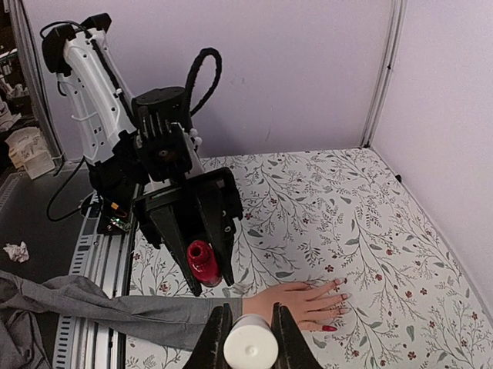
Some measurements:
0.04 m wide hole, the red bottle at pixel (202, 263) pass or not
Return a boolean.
True
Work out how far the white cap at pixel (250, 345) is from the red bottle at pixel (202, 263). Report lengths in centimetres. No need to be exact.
12 cm
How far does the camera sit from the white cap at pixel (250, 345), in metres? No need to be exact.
0.06 m
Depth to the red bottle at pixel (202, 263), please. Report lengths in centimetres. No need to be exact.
18 cm
